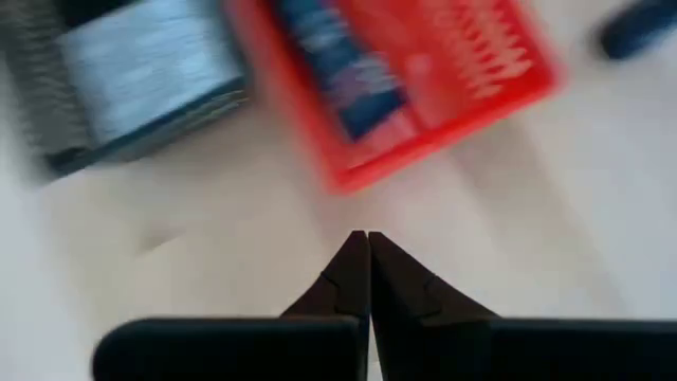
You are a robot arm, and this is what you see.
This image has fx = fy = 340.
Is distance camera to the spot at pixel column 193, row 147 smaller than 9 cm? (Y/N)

N

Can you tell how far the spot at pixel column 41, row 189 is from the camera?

Around 20.5 cm

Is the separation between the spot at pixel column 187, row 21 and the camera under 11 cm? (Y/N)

N

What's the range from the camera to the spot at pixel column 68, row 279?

Around 20.0 cm

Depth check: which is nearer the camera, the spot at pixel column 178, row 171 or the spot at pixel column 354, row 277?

The spot at pixel column 354, row 277

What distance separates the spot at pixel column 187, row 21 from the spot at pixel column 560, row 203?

Around 24.7 cm

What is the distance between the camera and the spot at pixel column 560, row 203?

Around 19.8 cm

